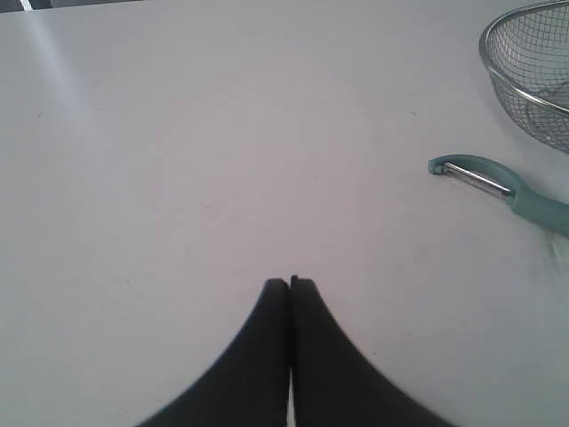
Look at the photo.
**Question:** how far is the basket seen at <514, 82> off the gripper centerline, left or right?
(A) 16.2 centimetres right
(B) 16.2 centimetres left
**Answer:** A

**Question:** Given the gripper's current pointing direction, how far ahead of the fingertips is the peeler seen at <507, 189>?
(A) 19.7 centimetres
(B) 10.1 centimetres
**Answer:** A

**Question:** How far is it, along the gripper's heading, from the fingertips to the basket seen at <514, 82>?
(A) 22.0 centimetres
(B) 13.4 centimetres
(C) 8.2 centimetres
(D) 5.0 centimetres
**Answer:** A

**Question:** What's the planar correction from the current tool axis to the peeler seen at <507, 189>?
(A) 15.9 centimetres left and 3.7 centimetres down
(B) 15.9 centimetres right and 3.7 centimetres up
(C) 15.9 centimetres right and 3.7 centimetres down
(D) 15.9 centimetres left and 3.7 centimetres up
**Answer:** C

